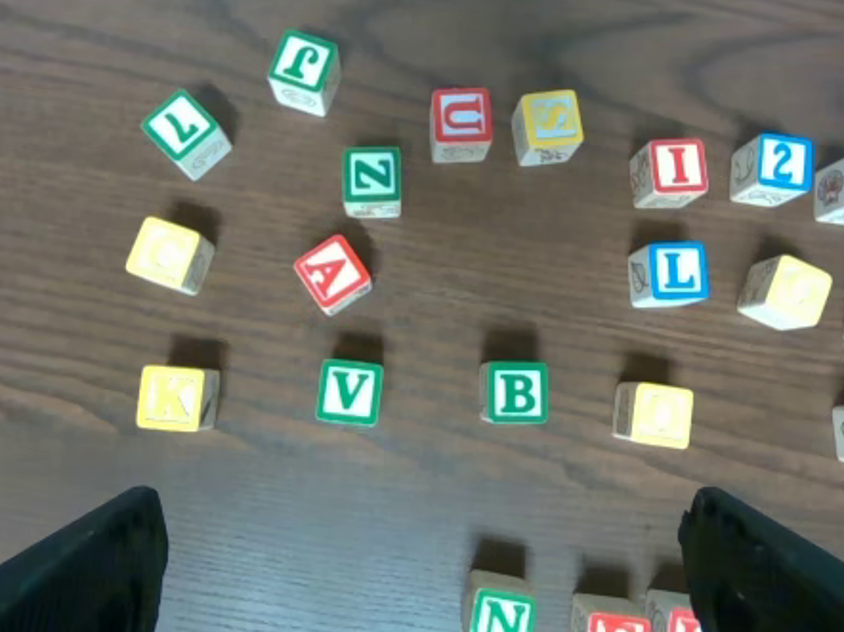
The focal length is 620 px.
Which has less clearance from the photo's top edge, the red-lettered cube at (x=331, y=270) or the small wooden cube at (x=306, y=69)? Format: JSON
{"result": "the small wooden cube"}

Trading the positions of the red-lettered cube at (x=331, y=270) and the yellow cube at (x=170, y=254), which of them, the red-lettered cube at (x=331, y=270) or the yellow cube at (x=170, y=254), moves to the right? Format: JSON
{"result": "the yellow cube"}

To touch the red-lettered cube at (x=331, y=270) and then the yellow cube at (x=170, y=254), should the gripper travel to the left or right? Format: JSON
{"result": "left"}

